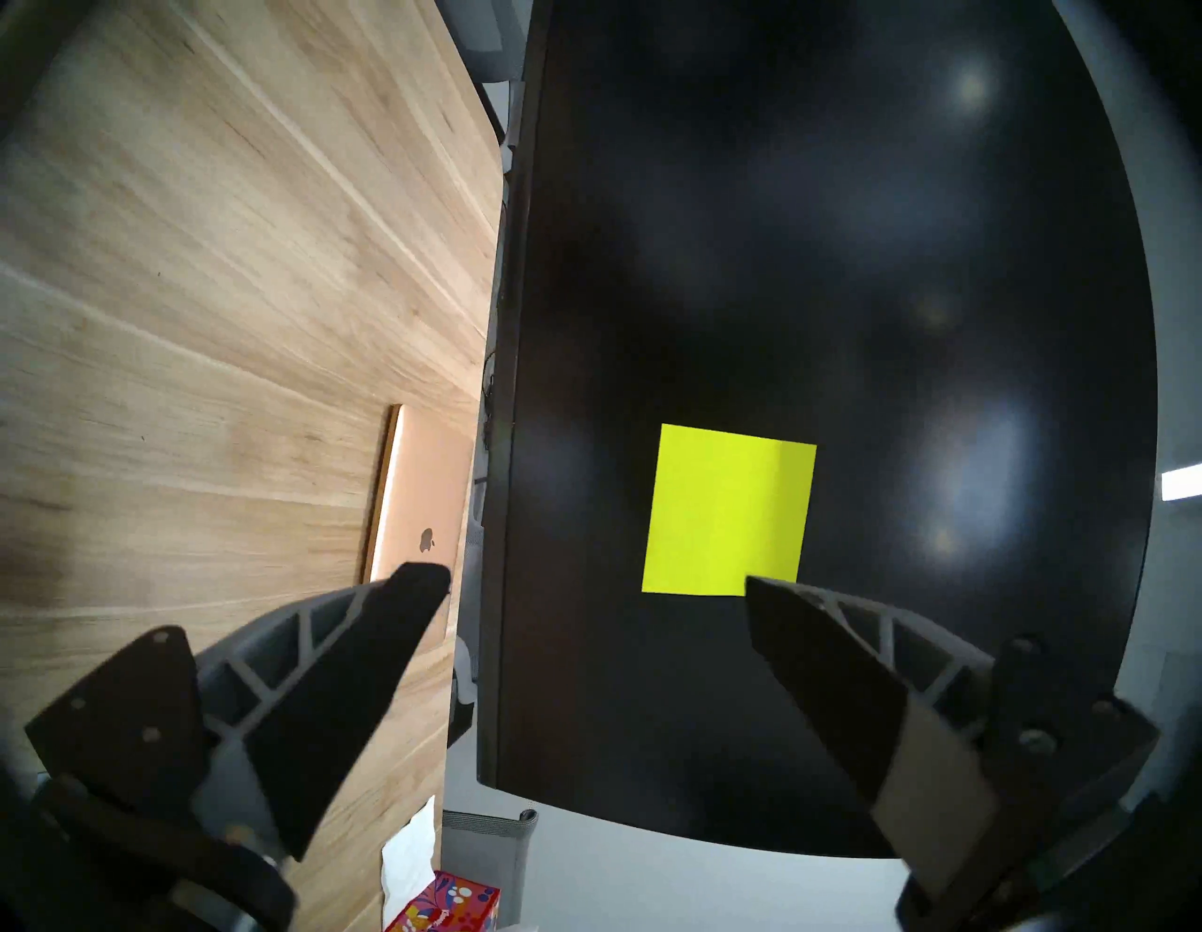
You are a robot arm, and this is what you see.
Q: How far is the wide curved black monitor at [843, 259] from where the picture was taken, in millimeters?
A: Roughly 206 mm
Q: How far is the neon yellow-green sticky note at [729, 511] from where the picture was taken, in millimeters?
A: Roughly 212 mm
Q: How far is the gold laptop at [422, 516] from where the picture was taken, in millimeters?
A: Roughly 556 mm
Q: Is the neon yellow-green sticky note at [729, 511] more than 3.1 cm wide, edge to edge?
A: Yes
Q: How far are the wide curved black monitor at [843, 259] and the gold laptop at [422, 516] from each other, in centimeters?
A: Roughly 51.1 cm
